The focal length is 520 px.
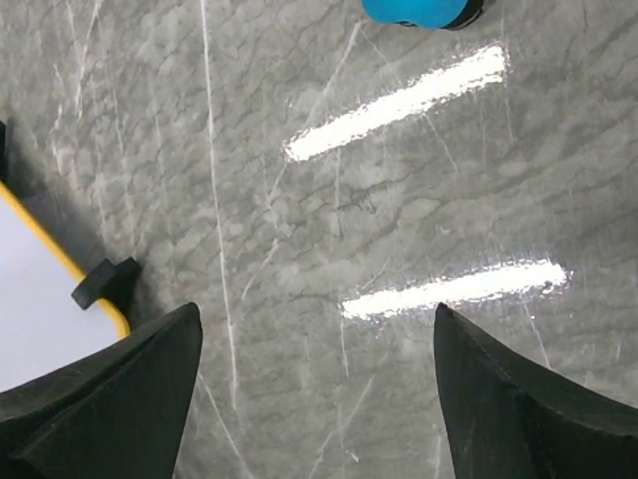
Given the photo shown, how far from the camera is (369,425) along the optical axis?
0.831 ft

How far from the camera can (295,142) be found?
235 mm

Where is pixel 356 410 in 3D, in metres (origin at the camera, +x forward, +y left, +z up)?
(0.256, -0.019, -0.086)

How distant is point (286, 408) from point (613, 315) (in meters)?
0.17

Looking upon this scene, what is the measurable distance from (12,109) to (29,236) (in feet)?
0.31

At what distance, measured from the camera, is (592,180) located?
0.558 feet

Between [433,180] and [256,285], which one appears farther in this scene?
[256,285]

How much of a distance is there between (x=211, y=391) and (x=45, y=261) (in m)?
0.13

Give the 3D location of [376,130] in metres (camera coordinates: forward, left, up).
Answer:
(0.210, -0.023, 0.044)

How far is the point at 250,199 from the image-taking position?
10.18 inches

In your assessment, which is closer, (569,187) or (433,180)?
(569,187)

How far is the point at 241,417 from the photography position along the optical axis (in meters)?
0.31

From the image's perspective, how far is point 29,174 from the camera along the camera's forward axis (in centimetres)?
37.1

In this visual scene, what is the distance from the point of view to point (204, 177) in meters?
0.27

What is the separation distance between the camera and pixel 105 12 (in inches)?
11.15

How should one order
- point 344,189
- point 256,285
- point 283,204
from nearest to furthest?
1. point 344,189
2. point 283,204
3. point 256,285

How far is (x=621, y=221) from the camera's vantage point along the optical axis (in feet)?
0.55

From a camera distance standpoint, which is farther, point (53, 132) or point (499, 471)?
point (53, 132)

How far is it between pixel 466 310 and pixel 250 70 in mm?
142

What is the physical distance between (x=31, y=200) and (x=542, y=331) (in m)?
0.35

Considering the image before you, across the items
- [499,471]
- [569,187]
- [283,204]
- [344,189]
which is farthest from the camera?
[283,204]

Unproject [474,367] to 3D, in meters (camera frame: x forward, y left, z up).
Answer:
(0.102, -0.031, -0.025)

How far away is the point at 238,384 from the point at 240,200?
112 millimetres
